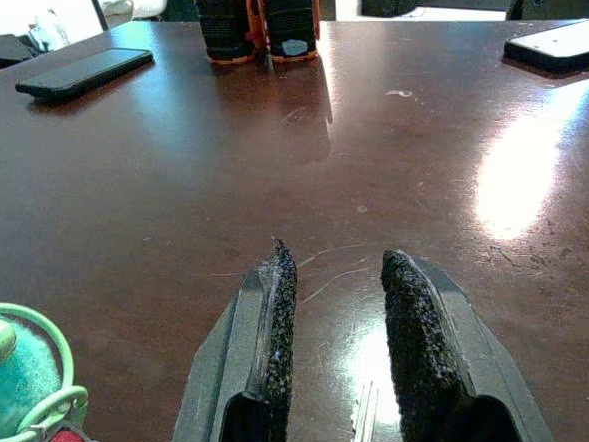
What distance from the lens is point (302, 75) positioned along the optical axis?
1.530 feet

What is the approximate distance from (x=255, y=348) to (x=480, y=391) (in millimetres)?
39

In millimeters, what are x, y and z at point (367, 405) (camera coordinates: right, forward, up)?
(27, 148, -67)

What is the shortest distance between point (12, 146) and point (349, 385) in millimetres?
401

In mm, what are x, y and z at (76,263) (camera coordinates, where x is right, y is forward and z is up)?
(-130, 243, -25)

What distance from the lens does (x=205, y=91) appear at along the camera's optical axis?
0.466 meters

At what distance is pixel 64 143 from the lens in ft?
1.267

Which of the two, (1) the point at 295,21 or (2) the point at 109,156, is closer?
(2) the point at 109,156

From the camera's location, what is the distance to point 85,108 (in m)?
0.458

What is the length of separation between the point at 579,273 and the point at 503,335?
0.191ft

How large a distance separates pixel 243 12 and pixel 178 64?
0.393 ft

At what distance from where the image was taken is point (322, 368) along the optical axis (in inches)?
6.37

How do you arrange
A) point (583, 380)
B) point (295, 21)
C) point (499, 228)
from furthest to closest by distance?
point (295, 21) > point (499, 228) > point (583, 380)

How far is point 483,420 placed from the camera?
6.8 centimetres

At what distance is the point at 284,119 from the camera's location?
1.241 ft

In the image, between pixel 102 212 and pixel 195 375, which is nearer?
pixel 195 375

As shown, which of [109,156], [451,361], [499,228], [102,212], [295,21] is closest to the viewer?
[451,361]

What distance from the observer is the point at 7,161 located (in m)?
0.368

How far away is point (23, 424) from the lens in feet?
0.429

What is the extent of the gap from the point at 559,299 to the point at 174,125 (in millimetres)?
347

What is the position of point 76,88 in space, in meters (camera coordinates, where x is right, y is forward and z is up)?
(-0.256, 0.479, 0.156)

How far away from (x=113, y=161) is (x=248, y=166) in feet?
0.401
